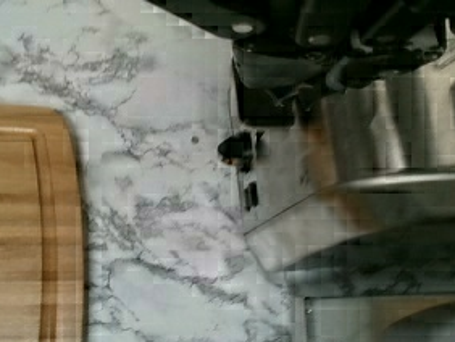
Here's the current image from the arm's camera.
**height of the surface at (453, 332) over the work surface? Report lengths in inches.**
Roughly 9 in.

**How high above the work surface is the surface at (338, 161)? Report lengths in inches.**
Roughly 6 in.

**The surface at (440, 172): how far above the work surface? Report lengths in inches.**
Roughly 7 in.

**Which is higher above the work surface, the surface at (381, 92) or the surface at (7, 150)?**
The surface at (381, 92).

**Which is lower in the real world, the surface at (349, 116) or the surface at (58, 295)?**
The surface at (58, 295).

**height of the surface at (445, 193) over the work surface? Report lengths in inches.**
Roughly 7 in.

